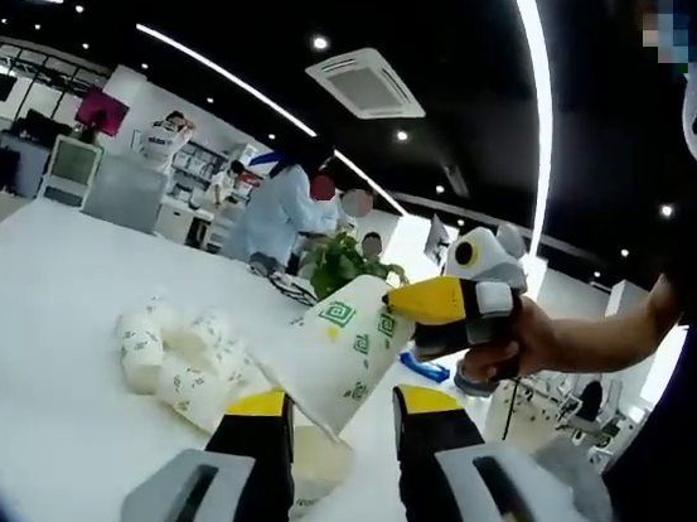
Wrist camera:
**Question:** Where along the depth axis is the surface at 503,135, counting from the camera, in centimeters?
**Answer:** Around 253.9 centimeters

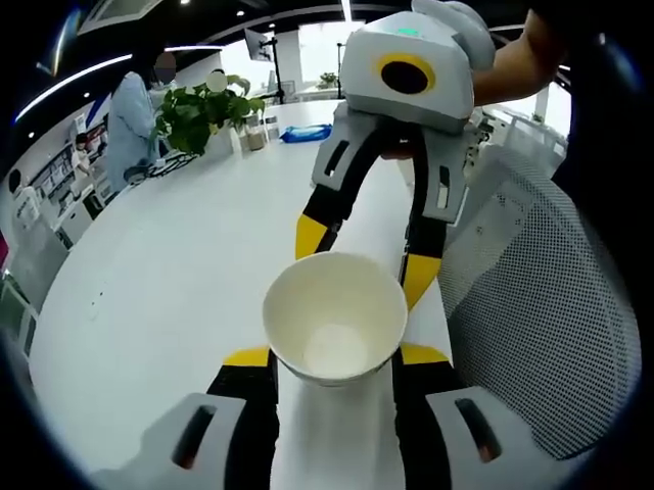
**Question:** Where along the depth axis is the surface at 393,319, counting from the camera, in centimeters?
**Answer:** Around 10.6 centimeters

